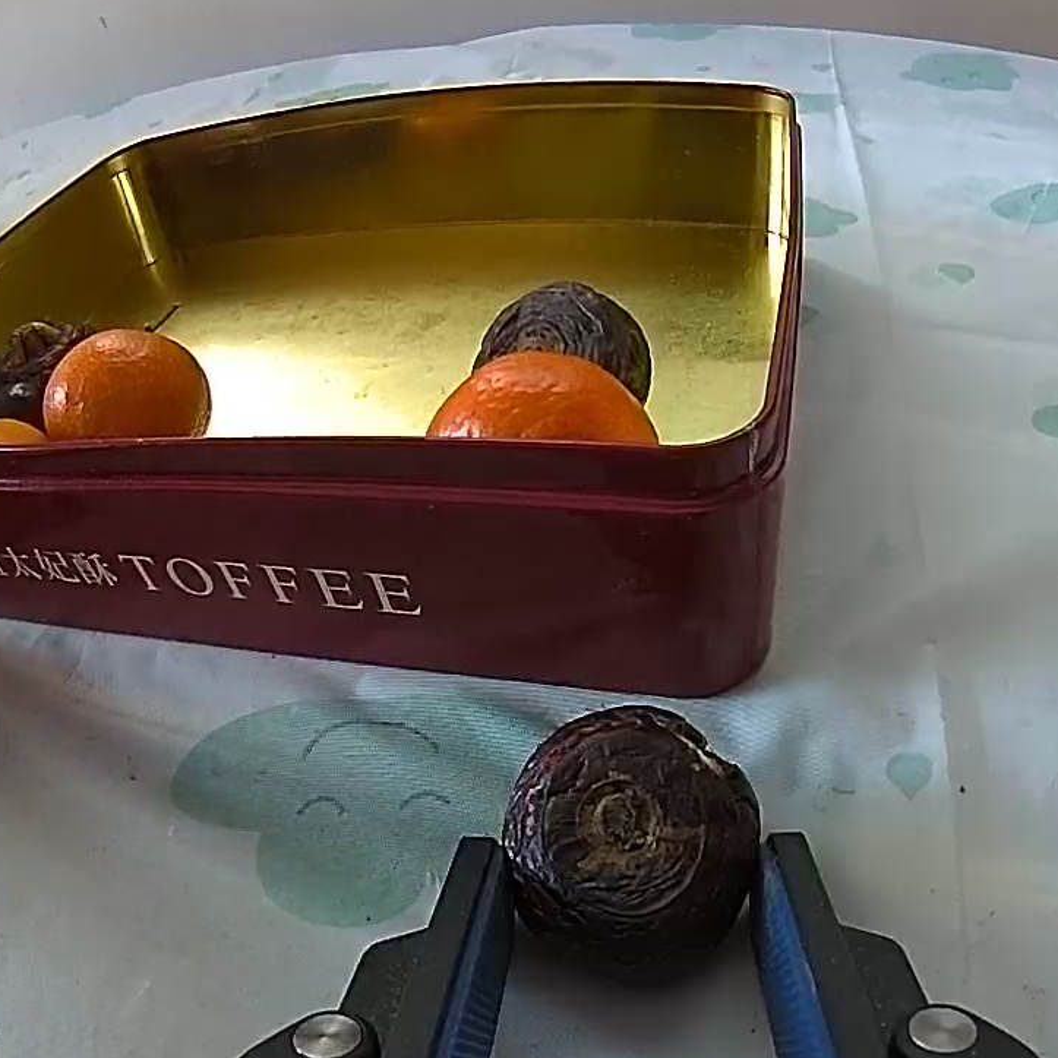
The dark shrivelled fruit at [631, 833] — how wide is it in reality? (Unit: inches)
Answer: Roughly 1.3in.
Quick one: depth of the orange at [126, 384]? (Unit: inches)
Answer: Roughly 6.8in.
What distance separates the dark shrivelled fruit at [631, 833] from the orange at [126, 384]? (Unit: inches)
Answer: Roughly 6.0in.
